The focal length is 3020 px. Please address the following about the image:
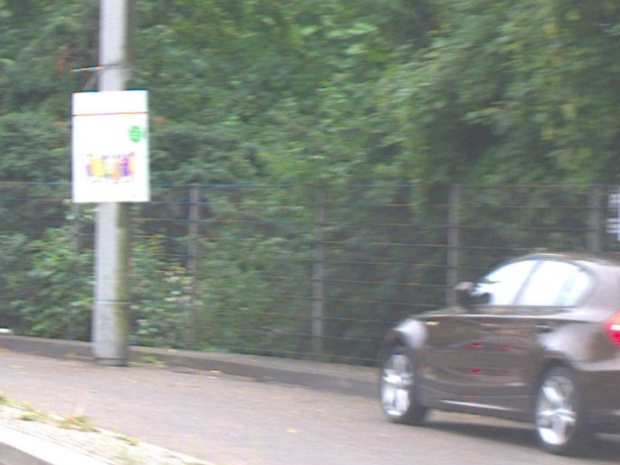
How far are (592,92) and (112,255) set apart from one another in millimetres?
10536

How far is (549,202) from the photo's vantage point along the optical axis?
96.1 feet

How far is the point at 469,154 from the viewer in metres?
30.4

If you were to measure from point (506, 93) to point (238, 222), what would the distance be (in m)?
5.51

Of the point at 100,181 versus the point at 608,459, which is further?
the point at 100,181

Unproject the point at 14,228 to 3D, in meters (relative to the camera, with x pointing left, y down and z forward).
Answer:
(3.92, -0.05, 39.92)

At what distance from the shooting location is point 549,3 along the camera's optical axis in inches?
1113

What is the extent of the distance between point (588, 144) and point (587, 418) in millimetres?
8548

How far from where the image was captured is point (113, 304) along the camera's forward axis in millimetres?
36069

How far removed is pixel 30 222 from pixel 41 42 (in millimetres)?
9320

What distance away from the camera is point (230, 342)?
113 feet

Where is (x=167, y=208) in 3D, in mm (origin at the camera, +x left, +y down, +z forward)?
(1803, -311, 38388)

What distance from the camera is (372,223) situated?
33.9m

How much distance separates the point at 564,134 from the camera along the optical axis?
96.2 feet

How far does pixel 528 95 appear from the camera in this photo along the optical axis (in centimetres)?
3238

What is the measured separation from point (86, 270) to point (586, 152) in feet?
33.8

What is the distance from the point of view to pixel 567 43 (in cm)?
2802

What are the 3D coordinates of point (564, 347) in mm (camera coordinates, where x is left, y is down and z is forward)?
(-1788, 806, 21395)

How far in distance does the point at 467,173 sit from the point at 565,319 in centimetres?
897
